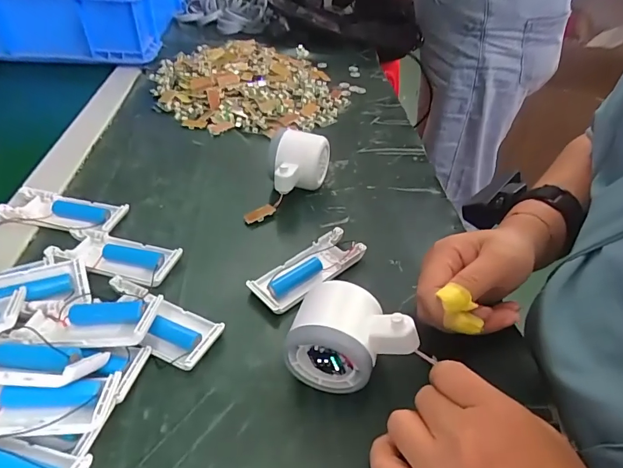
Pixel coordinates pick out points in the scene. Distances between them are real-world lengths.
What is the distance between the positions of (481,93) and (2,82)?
0.848m

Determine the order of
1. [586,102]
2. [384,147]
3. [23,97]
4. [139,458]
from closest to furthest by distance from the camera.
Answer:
[139,458] → [384,147] → [23,97] → [586,102]

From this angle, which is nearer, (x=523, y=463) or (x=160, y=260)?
(x=523, y=463)

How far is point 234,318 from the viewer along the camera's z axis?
330 millimetres

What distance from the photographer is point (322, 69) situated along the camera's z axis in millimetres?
732

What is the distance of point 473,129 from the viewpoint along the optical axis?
0.849m

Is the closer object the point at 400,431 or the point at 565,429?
the point at 400,431

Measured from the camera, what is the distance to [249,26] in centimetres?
87.8

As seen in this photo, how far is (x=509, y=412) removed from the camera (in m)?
0.198

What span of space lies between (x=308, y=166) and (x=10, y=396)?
30.0 cm

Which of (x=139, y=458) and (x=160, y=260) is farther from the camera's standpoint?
(x=160, y=260)

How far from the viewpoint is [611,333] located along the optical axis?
243 mm

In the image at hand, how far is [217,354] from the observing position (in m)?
0.305

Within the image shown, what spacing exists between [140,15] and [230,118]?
0.267 meters

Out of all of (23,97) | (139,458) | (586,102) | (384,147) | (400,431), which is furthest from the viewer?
(586,102)

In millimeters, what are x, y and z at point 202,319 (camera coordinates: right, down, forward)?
(-83, 66, 325)

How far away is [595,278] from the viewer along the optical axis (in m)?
0.269

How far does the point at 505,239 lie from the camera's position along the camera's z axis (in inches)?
11.72

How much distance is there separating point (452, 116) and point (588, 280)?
626 millimetres

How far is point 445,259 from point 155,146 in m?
0.392

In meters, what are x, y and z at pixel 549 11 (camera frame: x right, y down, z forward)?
(0.433, -0.405, 0.722)

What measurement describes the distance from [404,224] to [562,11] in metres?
0.627

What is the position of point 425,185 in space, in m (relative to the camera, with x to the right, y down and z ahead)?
(0.133, -0.056, 0.470)
